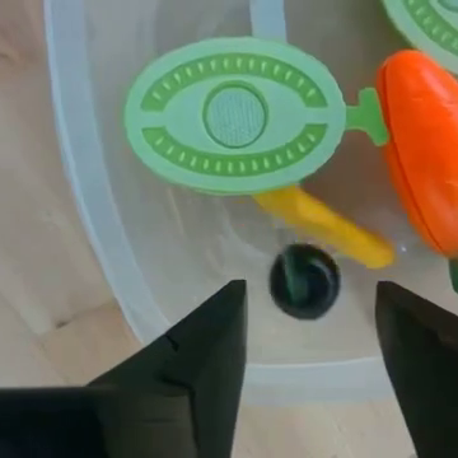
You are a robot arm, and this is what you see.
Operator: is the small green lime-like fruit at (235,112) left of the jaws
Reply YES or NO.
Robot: YES
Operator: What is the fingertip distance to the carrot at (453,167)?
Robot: 0.060 metres
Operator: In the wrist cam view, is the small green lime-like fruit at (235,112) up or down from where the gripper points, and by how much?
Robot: up: 0.043 metres
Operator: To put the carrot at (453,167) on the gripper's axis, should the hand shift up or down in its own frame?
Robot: up
